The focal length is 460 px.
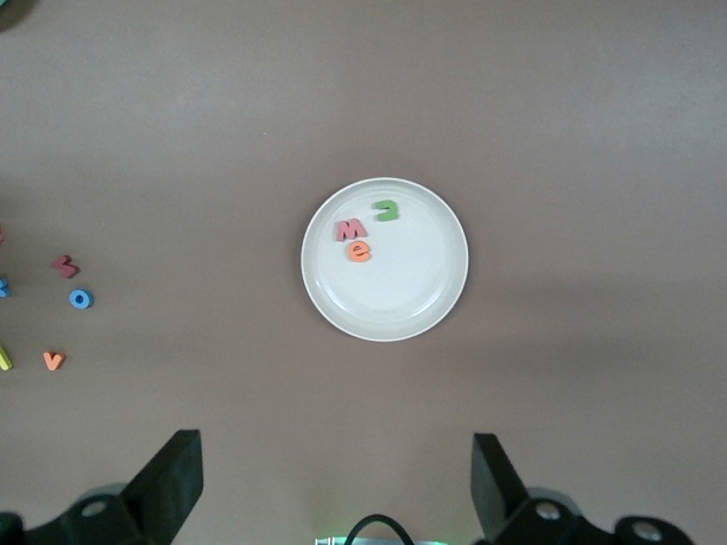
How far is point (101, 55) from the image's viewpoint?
53.0cm

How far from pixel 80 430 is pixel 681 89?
87.8cm

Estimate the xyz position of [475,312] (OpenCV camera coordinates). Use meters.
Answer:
(0.142, 0.051, 0.579)

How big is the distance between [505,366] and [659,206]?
270 millimetres

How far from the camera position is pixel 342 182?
1.808 ft

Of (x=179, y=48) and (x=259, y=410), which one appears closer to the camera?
(x=179, y=48)

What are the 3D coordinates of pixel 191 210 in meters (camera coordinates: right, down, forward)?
(-0.210, -0.076, 0.565)

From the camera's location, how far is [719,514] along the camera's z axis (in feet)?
2.059

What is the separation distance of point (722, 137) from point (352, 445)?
59.5 cm

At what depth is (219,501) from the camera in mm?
655

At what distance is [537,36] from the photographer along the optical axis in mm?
508

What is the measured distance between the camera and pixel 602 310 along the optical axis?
573mm

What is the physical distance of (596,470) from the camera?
62.1 cm

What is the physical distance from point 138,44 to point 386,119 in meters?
0.296

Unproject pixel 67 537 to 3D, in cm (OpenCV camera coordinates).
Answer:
(-6.3, 5.7, 9.8)

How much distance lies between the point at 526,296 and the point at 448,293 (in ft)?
0.333

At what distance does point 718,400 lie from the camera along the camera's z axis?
0.593 m

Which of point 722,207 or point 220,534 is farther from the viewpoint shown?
point 220,534

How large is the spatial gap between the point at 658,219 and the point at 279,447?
1.868 ft

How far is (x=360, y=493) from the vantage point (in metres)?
0.643
